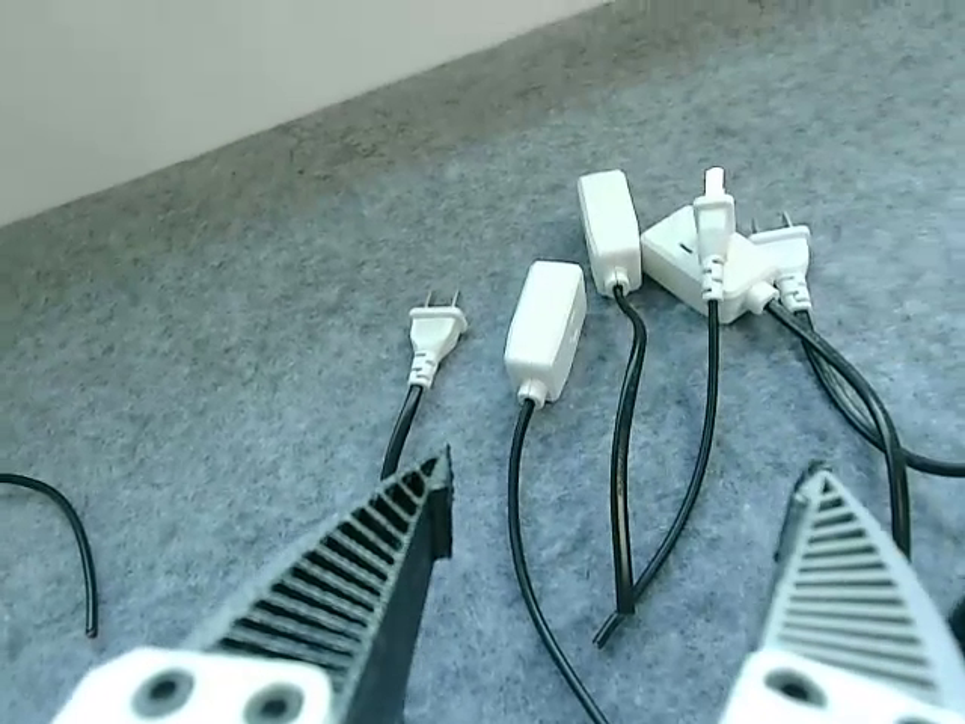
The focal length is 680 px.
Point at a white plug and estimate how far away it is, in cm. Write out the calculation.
Location: (551, 308)
Edge pixels: (526, 398), (563, 263)
Span in pixels = √((563 - 526)² + (398 - 263)²) = 140 px
True span ≈ 5.5 cm
Depth = focal length · true span / span in pixels = 680 · 5.5 / 140 = 26.7 cm
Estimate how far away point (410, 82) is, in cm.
41.7
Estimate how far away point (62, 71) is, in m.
0.368
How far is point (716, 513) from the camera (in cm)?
21.8
